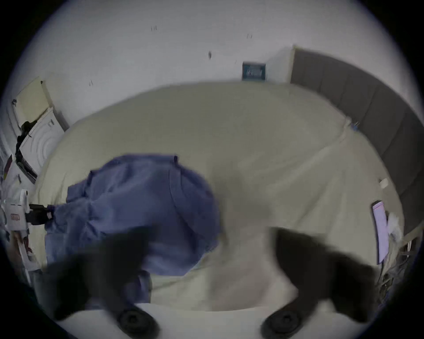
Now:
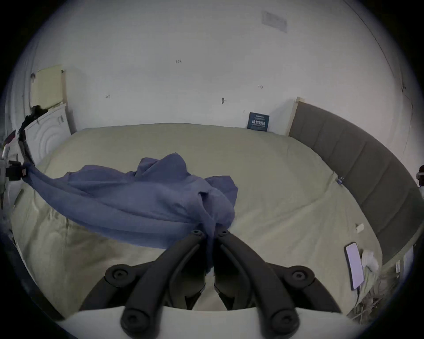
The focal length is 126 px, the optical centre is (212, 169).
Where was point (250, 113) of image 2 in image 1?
[243, 63]
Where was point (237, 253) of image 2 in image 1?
on the gripper
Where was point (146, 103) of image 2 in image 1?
[129, 77]
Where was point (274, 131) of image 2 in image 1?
[274, 79]
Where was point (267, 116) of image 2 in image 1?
[264, 65]
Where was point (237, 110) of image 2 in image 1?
[228, 63]
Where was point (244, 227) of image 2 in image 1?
[240, 179]
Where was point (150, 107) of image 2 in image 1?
[133, 80]
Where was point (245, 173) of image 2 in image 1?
[240, 117]
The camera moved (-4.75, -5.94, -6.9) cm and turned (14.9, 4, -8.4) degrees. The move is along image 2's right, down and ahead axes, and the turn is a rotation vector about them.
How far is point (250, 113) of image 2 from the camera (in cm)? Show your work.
Match in image 1: (243, 63)
Lens distortion: too large to triangulate
Depth ≈ 90.3 cm
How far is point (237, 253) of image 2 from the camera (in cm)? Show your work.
Match in image 1: it moves with the camera, so can't triangulate
Depth ≈ 6.3 cm
